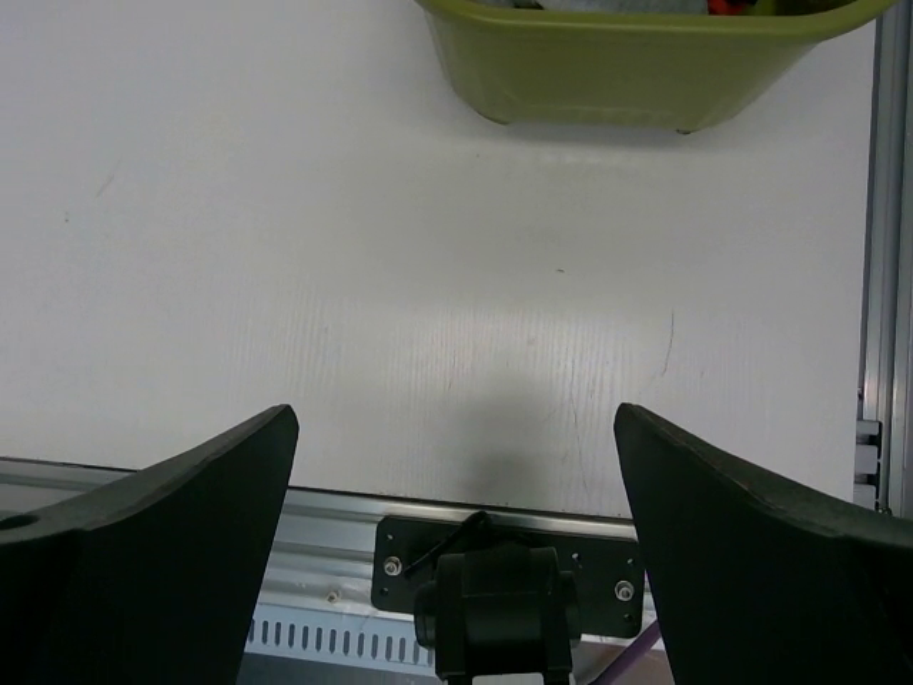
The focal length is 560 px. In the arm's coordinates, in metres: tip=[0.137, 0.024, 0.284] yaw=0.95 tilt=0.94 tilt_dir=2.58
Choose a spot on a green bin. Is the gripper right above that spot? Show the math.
Green bin: at (676, 72)
Spot straight below the gripper: (484, 394)
Error right in the picture ~ 0.116 m
Error up in the picture ~ 0.190 m
Picture right, in the arm's axes = (cos(yaw), sin(yaw)) = (cos(0.95), sin(0.95)) = (0.582, 0.813)
Picture up, in the arm's axes = (-sin(yaw), cos(yaw)) = (-0.813, 0.582)
Move = error right * picture right + error up * picture up = 0.116 * (0.582, 0.813) + 0.190 * (-0.813, 0.582) = (-0.087, 0.205) m
New position = tip + move = (0.137, 0.024) + (-0.087, 0.205) = (0.050, 0.229) m
Length of the move = sqrt((-0.087)**2 + 0.205**2) = 0.223 m
Lined up (within 0.02 m)? 0.223 >= 0.02, so no
